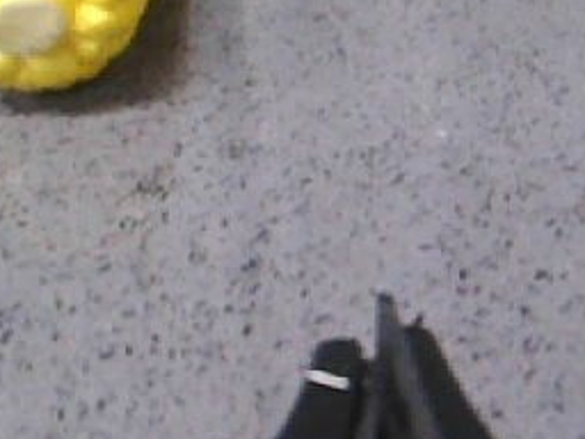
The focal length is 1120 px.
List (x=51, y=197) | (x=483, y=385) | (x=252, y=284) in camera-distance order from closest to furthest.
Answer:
(x=483, y=385)
(x=252, y=284)
(x=51, y=197)

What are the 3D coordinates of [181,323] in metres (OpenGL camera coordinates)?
(-0.020, -0.019, -0.211)

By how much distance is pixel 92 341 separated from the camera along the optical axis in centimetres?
20.9

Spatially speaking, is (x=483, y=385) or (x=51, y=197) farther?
(x=51, y=197)

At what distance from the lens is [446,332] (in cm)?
20.4

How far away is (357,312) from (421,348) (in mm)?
101

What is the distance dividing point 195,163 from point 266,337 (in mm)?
58

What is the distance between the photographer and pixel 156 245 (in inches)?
9.05

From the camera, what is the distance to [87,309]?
21.6 cm

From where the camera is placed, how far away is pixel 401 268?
8.63 inches

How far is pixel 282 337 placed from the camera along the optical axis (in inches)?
8.15

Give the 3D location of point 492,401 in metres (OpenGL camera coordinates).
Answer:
(0.034, -0.030, -0.191)

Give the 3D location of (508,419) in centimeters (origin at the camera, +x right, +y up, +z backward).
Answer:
(3.6, -3.3, -18.8)

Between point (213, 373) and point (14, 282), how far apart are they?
4.8 centimetres

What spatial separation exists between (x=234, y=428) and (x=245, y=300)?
31 mm

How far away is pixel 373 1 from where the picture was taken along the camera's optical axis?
30.7cm

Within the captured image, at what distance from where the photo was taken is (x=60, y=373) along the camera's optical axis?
0.204 m

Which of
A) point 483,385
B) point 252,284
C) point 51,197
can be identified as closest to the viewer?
point 483,385

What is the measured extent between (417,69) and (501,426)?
4.51 inches

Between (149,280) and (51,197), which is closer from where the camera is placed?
(149,280)

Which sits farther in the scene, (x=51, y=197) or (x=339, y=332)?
(x=51, y=197)

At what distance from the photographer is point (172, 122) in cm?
26.5
